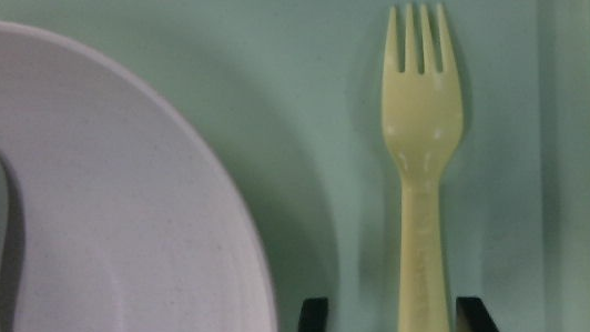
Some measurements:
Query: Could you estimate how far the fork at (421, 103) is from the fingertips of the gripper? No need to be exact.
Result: 7 cm
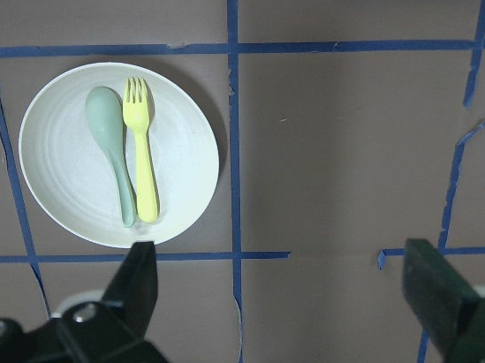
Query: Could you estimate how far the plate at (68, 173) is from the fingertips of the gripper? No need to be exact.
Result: 34 cm
